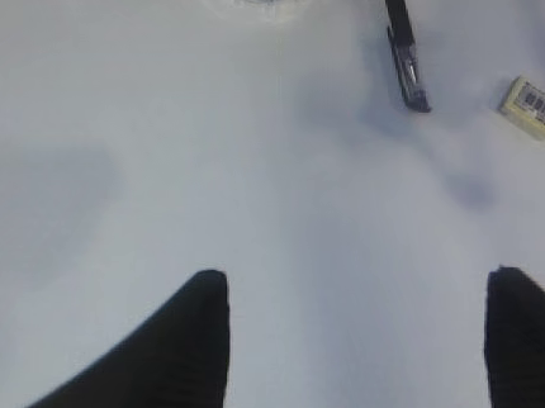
Question: As viewed from the wrist camera, by how much is the pen above or below the gripper's line?
Answer: Up by 1.1cm.

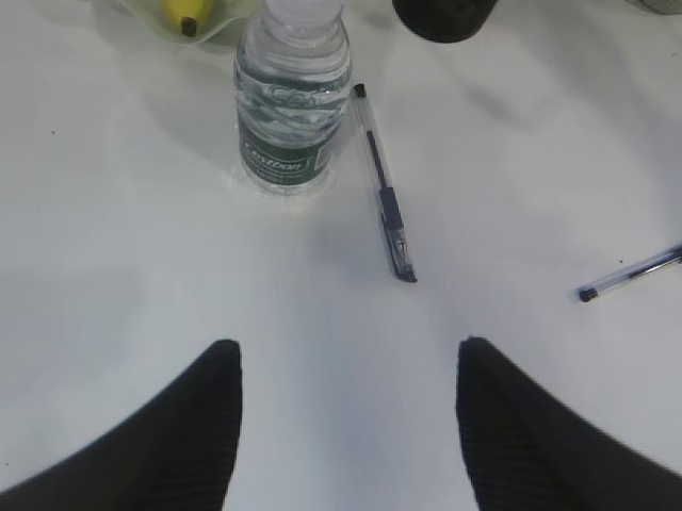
Question: As viewed from the wrist camera, by how much is the bottle at (292, 61) above or below the gripper's line?
Answer: Up by 6.3cm.

